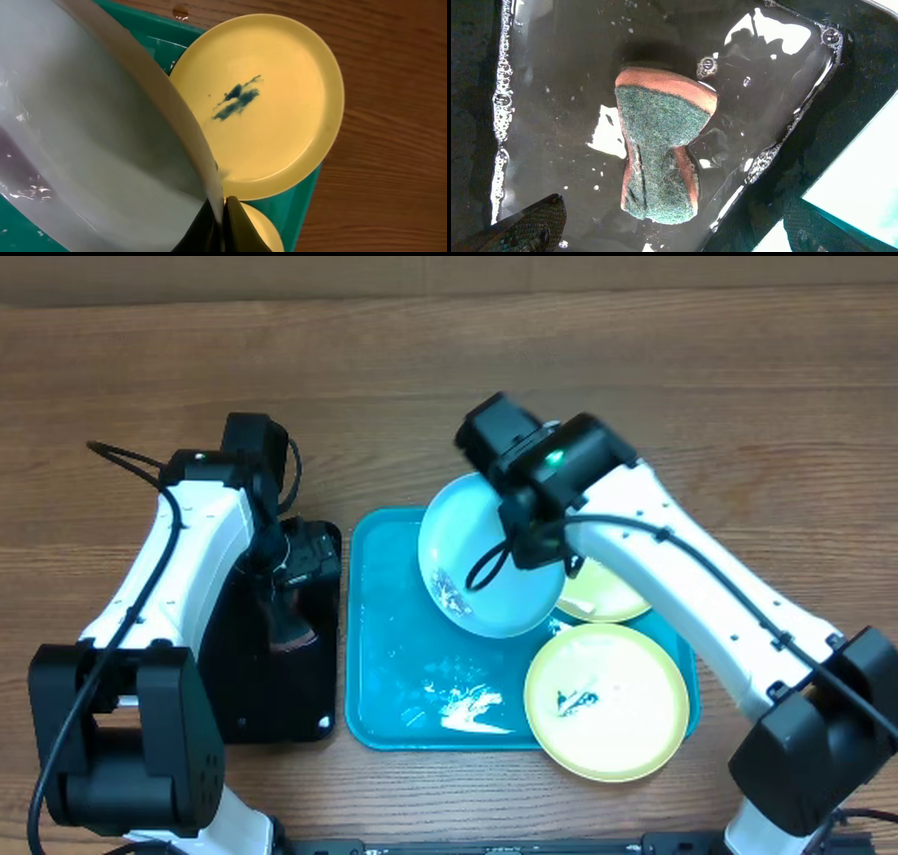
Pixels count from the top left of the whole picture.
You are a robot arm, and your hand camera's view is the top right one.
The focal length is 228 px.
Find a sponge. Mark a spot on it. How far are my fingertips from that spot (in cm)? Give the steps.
Where the fingertips would meet: at (673, 207), depth ≈ 9.5 cm
Sponge: at (660, 154), depth ≈ 12.6 cm
Ahead = object depth − fingertip depth = 12.6 − 9.5 = 3.1 cm
Right of the fingertips ≈ -0.7 cm
Down from the fingertips ≈ -1.9 cm
Total distance = √(ahead² + right² + down²) = √(3.1² + (-0.7)² + (-1.9)²) = 3.7 cm
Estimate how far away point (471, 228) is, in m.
0.169
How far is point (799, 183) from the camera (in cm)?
11.9
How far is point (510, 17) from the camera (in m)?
0.118
